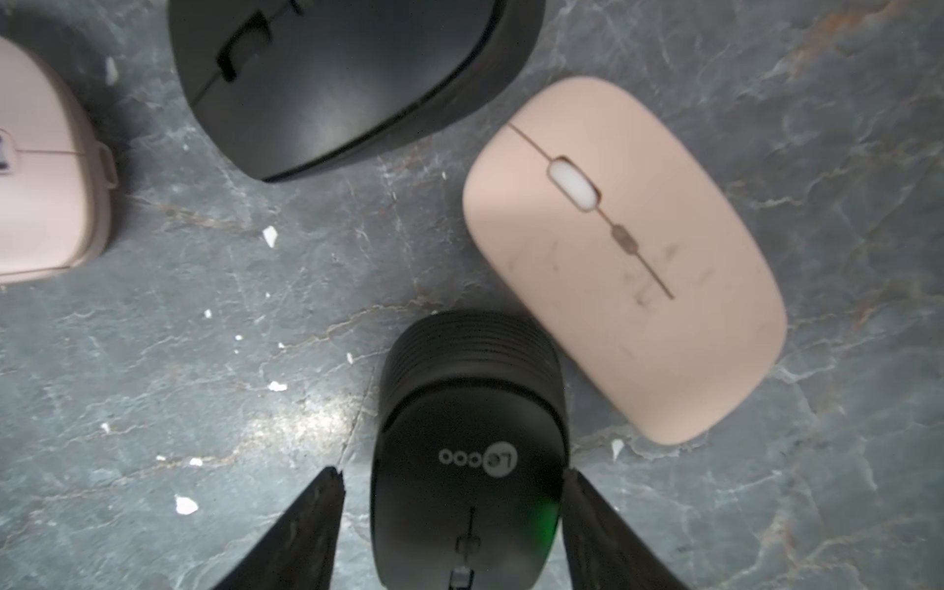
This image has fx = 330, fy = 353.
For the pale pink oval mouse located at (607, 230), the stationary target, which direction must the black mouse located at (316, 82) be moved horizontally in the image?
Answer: Right
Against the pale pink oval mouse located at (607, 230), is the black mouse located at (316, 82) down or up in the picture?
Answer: Up
